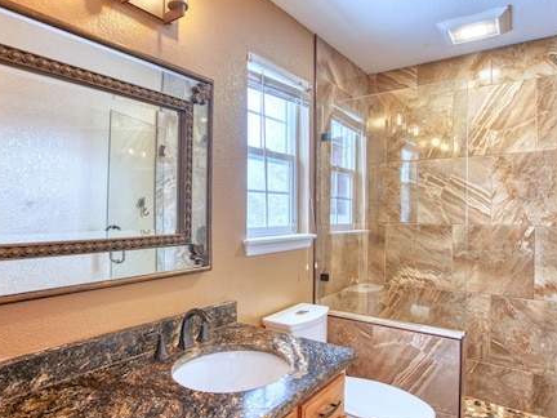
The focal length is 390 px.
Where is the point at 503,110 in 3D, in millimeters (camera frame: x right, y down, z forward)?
(1446, -641, 2727)

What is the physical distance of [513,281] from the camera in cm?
268

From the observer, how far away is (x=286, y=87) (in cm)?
215

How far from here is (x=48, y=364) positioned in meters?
1.01

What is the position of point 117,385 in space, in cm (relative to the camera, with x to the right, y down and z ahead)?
(-46, 50, 105)

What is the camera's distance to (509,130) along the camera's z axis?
2.71 m

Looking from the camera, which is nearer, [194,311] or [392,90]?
[194,311]

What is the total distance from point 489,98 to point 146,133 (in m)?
2.40

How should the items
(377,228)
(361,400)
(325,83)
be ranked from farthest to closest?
(377,228)
(325,83)
(361,400)

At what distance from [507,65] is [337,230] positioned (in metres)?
1.54

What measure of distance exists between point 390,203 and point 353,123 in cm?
67

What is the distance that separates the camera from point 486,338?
2743mm

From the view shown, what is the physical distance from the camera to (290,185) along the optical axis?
2.24m

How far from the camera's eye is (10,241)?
94 centimetres

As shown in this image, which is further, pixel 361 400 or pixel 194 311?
pixel 361 400

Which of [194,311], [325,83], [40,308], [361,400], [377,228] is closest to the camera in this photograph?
[40,308]

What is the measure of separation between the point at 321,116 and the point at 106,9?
1.48 metres

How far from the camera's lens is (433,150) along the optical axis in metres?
2.91

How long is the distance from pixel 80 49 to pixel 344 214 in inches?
78.2

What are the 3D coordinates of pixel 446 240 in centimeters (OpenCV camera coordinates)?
(116, 22, 288)

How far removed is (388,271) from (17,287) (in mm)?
2588

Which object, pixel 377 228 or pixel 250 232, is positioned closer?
pixel 250 232

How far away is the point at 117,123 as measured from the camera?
1.22 m
